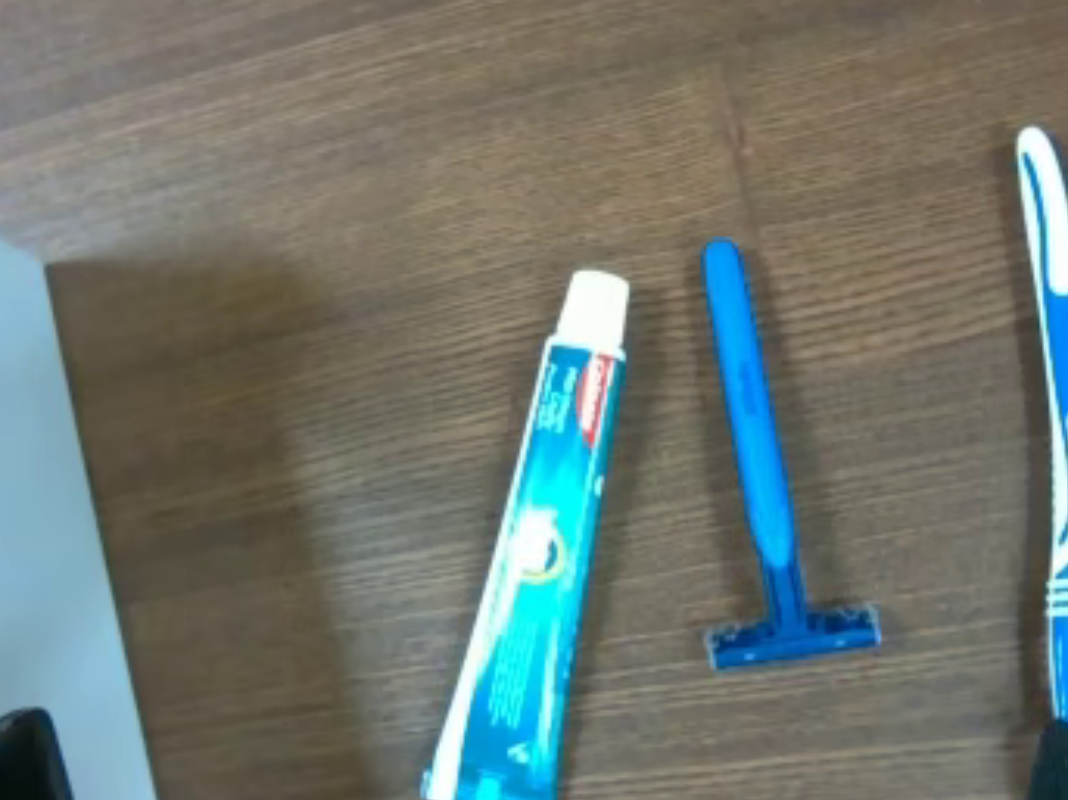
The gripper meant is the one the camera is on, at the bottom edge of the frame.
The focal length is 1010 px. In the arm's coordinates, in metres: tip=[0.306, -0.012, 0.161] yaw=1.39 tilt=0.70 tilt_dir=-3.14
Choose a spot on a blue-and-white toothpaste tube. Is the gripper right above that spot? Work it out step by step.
Blue-and-white toothpaste tube: at (496, 767)
Spot straight below the gripper: (674, 701)
Error right in the image: about -0.045 m
Error up in the image: about -0.016 m
Image right, in the arm's axes = (cos(yaw), sin(yaw)) = (cos(1.39), sin(1.39)) = (0.180, 0.984)
Image up, in the arm's axes = (-sin(yaw), cos(yaw)) = (-0.984, 0.180)
Move = error right * image right + error up * image up = -0.045 * (0.180, 0.984) + (-0.016) * (-0.984, 0.180) = (0.008, -0.047) m
New position = tip + move = (0.306, -0.012) + (0.008, -0.047) = (0.314, -0.059) m
Length of the move = sqrt(0.008^2 + (-0.047)^2) = 0.048 m
Lined up (within 0.02 m)? 0.048 >= 0.02, so no
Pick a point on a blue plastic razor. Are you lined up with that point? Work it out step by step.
Blue plastic razor: at (801, 633)
Spot straight below the gripper: (674, 701)
Error right in the image: about 0.031 m
Error up in the image: about 0.017 m
Image right, in the arm's axes = (cos(yaw), sin(yaw)) = (cos(1.39), sin(1.39)) = (0.180, 0.984)
Image up, in the arm's axes = (-sin(yaw), cos(yaw)) = (-0.984, 0.180)
Move = error right * image right + error up * image up = 0.031 * (0.180, 0.984) + 0.017 * (-0.984, 0.180) = (-0.011, 0.034) m
New position = tip + move = (0.306, -0.012) + (-0.011, 0.034) = (0.295, 0.022) m
Length of the move = sqrt((-0.011)^2 + 0.034^2) = 0.036 m
Lined up (within 0.02 m)? 0.036 >= 0.02, so no
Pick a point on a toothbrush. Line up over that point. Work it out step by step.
Toothbrush: at (1041, 185)
Spot straight below the gripper: (674, 701)
Error right in the image: about 0.100 m
Error up in the image: about 0.133 m
Image right, in the arm's axes = (cos(yaw), sin(yaw)) = (cos(1.39), sin(1.39)) = (0.180, 0.984)
Image up, in the arm's axes = (-sin(yaw), cos(yaw)) = (-0.984, 0.180)
Move = error right * image right + error up * image up = 0.100 * (0.180, 0.984) + 0.133 * (-0.984, 0.180) = (-0.113, 0.122) m
New position = tip + move = (0.306, -0.012) + (-0.113, 0.122) = (0.193, 0.110) m
Length of the move = sqrt((-0.113)^2 + 0.122^2) = 0.166 m
Lined up already (within 0.02 m)? 0.166 >= 0.02, so no
